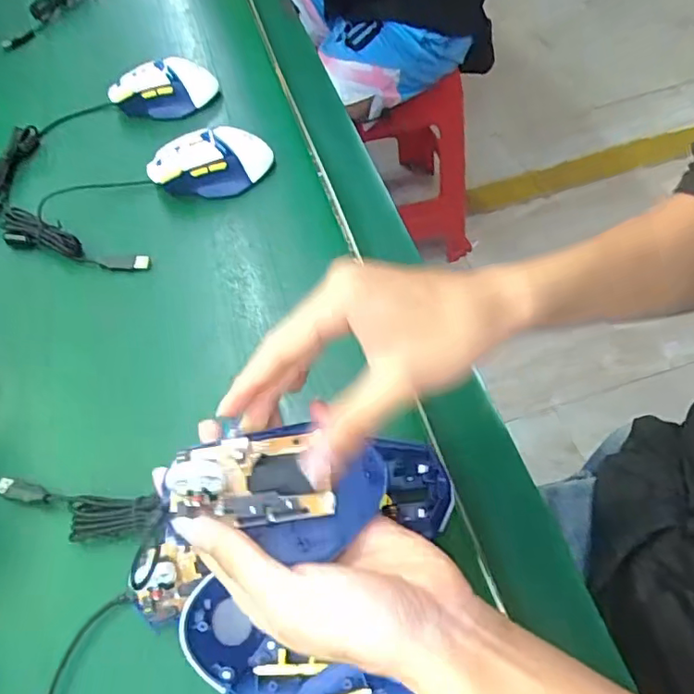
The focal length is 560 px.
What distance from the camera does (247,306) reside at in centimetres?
48.0

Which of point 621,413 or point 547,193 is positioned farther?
point 547,193

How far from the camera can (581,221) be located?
1412 mm

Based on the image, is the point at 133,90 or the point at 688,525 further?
the point at 133,90

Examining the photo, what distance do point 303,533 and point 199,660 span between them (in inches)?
3.92

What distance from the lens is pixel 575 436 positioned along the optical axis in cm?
119.6

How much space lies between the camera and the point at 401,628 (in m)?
0.23

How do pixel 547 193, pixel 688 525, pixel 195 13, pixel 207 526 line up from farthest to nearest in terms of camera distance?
1. pixel 547 193
2. pixel 195 13
3. pixel 688 525
4. pixel 207 526

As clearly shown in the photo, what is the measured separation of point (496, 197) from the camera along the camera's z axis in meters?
1.50

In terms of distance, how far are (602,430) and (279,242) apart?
3.099ft

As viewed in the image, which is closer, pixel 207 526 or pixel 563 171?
pixel 207 526

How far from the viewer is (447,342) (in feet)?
0.87

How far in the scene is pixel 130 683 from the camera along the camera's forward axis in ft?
1.12

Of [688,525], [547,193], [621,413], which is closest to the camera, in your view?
[688,525]

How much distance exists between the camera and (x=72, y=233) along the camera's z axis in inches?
20.48

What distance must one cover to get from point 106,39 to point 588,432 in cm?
112.0

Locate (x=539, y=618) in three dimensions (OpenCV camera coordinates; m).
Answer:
(0.119, 0.168, 0.346)

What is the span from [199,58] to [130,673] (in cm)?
68.1

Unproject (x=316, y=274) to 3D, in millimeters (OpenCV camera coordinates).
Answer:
(-28, -66, 508)

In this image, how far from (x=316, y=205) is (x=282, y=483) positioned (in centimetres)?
35.6

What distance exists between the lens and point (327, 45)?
100.5 centimetres

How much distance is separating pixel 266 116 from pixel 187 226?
0.17m

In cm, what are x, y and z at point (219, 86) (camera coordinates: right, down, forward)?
(-14.7, -30.1, 64.7)
